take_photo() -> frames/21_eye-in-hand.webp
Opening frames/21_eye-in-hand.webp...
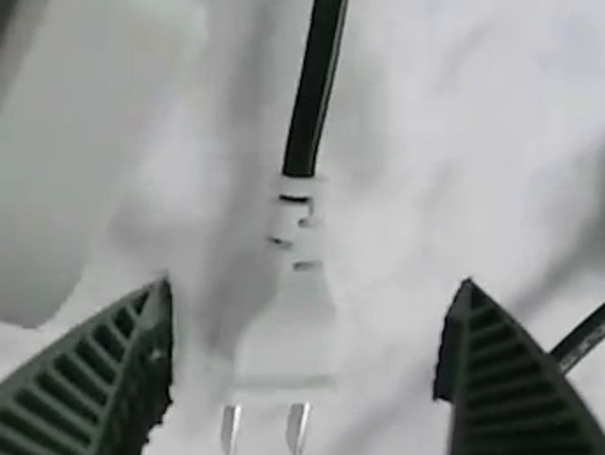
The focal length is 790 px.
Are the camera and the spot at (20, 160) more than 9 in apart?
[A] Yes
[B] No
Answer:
[B]
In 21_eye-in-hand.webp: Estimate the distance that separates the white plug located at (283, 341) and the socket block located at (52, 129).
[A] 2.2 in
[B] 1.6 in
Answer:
[A]
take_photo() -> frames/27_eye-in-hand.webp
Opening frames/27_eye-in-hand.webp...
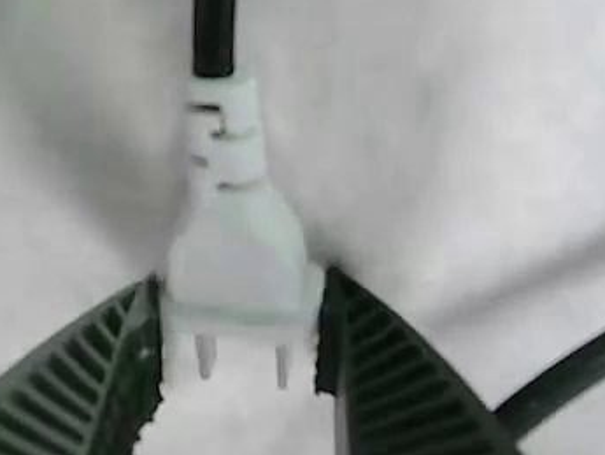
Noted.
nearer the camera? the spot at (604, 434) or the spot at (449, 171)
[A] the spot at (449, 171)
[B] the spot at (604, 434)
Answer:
[A]
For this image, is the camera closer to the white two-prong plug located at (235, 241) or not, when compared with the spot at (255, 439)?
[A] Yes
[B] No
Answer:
[A]
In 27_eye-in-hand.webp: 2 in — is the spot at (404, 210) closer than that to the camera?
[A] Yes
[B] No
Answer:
[B]
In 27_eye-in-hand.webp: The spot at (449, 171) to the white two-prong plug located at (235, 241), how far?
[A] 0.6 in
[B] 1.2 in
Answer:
[B]
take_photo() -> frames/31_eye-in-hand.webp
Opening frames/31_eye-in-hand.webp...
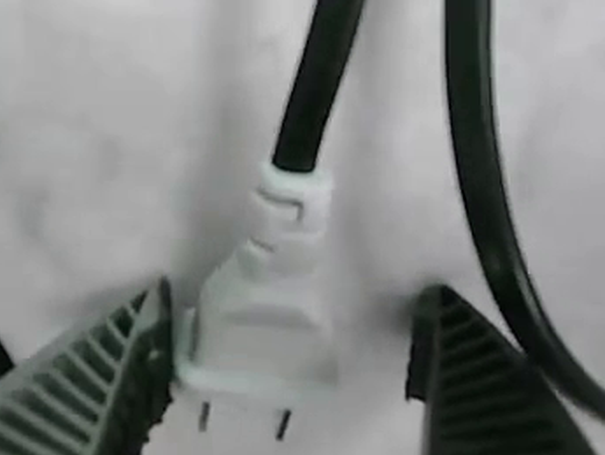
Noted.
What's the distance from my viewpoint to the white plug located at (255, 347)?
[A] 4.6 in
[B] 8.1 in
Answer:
[A]
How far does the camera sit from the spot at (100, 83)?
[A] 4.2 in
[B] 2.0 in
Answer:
[A]
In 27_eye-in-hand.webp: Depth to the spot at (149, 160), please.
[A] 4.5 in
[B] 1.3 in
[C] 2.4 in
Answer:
[A]
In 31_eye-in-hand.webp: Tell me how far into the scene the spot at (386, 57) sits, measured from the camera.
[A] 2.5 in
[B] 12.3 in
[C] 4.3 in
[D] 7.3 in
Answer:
[C]
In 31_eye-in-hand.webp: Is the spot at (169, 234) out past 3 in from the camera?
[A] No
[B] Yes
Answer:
[B]
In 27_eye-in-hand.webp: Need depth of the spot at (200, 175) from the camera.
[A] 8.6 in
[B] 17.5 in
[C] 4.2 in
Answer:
[C]
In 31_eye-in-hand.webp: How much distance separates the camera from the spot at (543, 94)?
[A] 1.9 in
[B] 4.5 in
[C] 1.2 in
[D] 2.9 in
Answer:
[B]
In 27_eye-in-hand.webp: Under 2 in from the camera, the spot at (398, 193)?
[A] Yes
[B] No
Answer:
[B]
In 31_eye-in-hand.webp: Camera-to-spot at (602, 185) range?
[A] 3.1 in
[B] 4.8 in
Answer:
[B]
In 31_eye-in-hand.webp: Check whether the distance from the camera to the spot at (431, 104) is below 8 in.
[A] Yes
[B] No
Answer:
[A]
